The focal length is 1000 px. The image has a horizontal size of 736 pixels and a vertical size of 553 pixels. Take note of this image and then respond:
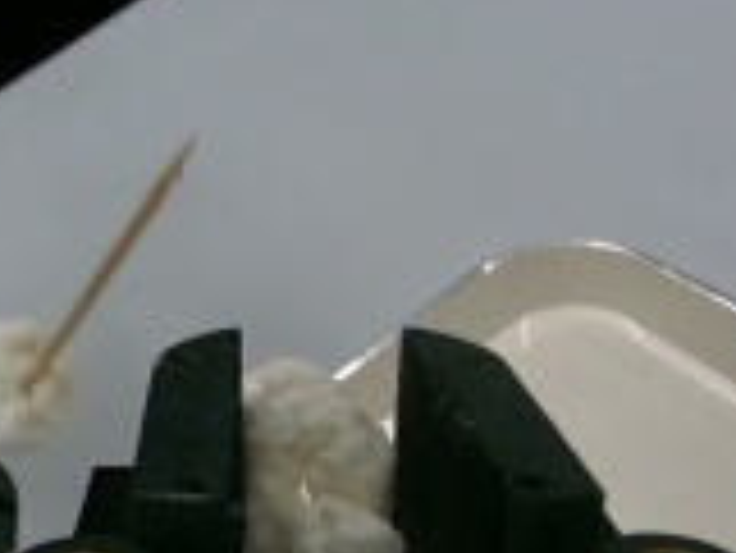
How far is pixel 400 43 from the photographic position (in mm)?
423

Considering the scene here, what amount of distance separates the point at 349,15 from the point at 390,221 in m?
0.16

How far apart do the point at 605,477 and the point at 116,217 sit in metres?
0.23

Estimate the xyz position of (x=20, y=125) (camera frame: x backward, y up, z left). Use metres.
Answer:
(-0.488, 0.076, 0.175)

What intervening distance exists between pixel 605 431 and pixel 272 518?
0.17 meters

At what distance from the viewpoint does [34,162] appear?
45.2 centimetres

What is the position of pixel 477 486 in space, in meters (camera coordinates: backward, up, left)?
(-0.079, -0.017, -0.008)

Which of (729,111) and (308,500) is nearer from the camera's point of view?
(308,500)

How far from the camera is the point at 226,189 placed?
0.38 m

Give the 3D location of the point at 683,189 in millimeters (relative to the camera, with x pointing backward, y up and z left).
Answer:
(-305, 25, -90)

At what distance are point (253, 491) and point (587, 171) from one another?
0.25 meters

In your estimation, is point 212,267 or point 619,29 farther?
point 619,29

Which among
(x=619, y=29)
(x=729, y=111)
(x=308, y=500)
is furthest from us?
(x=619, y=29)

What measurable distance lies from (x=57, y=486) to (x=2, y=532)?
0.09 metres

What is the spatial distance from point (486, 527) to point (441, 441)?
0.01 m

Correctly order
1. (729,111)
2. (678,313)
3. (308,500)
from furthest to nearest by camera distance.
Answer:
1. (729,111)
2. (678,313)
3. (308,500)

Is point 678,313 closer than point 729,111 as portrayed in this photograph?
Yes

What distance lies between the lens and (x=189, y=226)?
37.3 cm

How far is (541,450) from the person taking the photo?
80 millimetres

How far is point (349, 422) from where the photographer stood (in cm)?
9.7

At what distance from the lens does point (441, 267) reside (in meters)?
0.31

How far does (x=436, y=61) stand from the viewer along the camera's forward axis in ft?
1.32

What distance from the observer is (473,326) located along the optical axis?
27.3 cm
